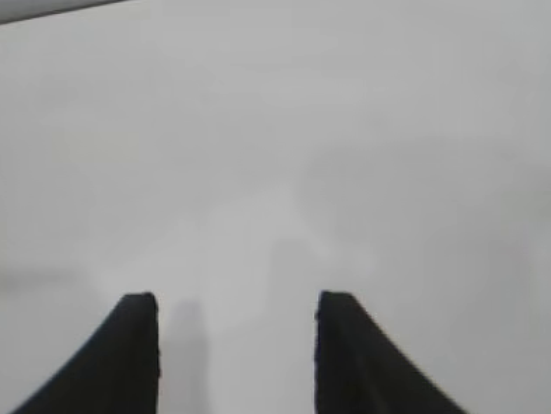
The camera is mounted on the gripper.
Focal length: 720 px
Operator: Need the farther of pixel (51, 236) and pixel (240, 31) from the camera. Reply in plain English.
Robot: Between pixel (51, 236) and pixel (240, 31), the more distant from the lens is pixel (240, 31).
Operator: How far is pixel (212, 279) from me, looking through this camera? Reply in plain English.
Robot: Pixel (212, 279) lies at roughly 9.7 inches from the camera.
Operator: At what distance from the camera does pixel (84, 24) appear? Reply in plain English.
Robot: The range from the camera to pixel (84, 24) is 10.2 inches.
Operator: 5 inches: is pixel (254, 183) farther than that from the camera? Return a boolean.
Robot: true
